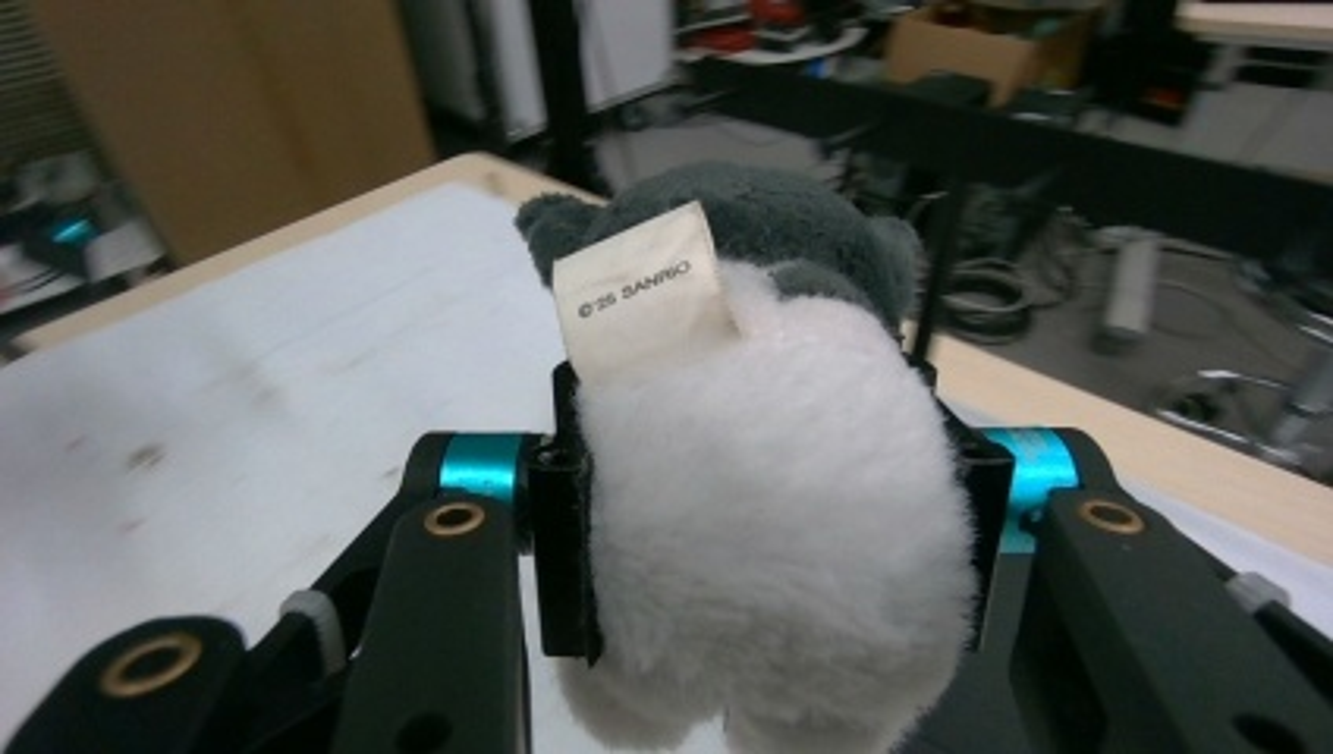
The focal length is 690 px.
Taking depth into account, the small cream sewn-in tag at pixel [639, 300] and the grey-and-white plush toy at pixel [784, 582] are 36 mm apart.
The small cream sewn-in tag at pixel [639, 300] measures 20 mm across.
